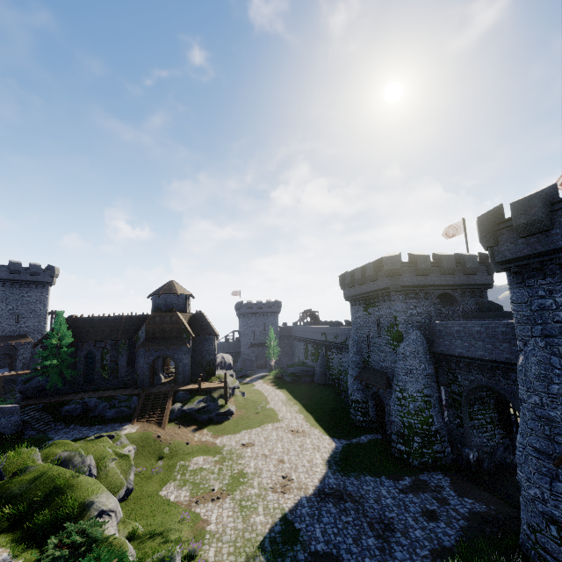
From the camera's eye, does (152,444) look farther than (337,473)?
Yes

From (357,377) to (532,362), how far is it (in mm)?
18559

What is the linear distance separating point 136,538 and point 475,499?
66.1 feet

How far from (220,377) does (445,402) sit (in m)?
26.4

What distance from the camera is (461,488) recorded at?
19.0 meters

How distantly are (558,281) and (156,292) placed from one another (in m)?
40.5

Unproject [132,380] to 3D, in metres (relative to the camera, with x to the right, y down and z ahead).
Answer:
(-19.27, 12.90, 36.38)

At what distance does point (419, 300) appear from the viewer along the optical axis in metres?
25.5

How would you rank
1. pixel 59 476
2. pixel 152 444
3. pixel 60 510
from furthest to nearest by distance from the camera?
1. pixel 152 444
2. pixel 59 476
3. pixel 60 510

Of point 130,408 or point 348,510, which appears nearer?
point 348,510

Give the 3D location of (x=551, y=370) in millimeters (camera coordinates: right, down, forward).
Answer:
(12668, 4168, 13141)

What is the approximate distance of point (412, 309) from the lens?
2525cm

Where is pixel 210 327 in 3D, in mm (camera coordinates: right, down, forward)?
(-9968, 6625, 39625)

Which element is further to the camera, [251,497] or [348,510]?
[251,497]

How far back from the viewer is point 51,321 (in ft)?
175

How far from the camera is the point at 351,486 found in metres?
19.6

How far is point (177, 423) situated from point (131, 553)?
17.5 metres

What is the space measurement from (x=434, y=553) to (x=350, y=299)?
2252cm

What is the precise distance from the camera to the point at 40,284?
47812mm

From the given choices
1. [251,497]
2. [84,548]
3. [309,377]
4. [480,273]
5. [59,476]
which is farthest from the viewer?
[309,377]

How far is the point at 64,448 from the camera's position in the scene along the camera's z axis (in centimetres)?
2052

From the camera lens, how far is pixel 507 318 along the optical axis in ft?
71.6

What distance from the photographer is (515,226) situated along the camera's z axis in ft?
45.5
